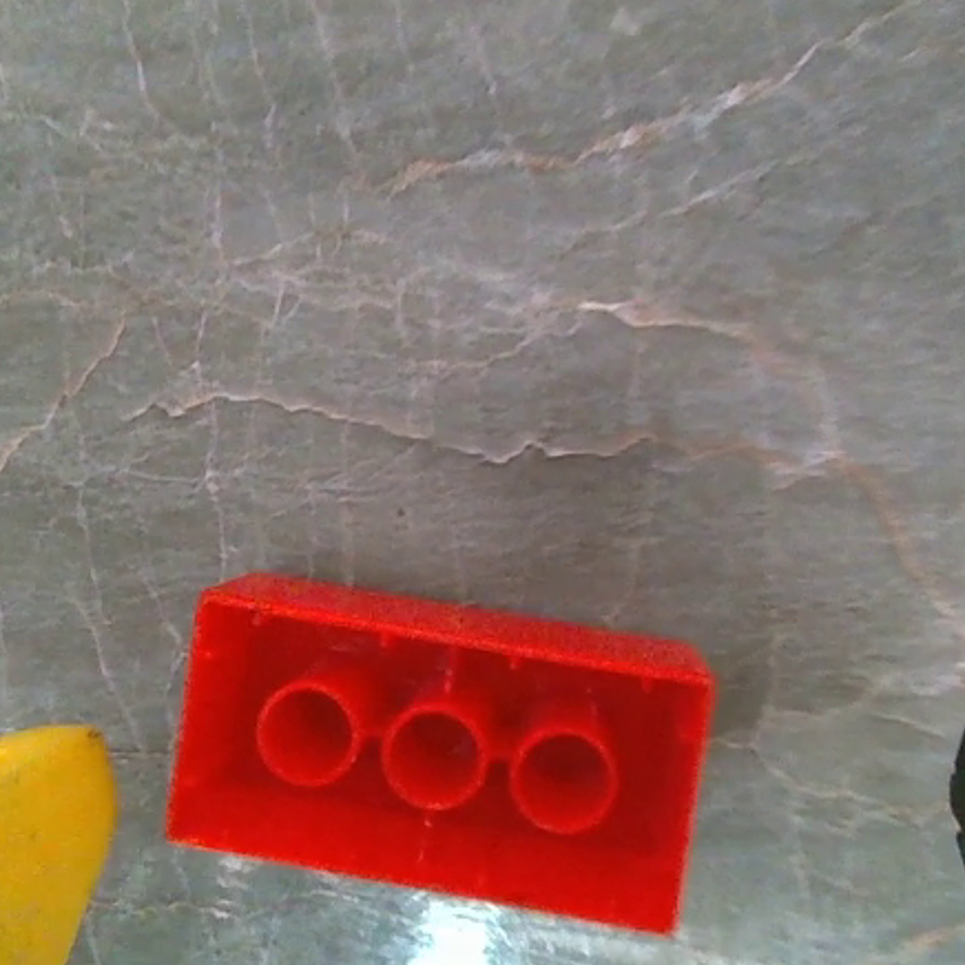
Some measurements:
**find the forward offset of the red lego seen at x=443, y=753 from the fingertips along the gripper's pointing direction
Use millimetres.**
14 mm

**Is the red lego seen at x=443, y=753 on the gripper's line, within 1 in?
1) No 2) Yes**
2

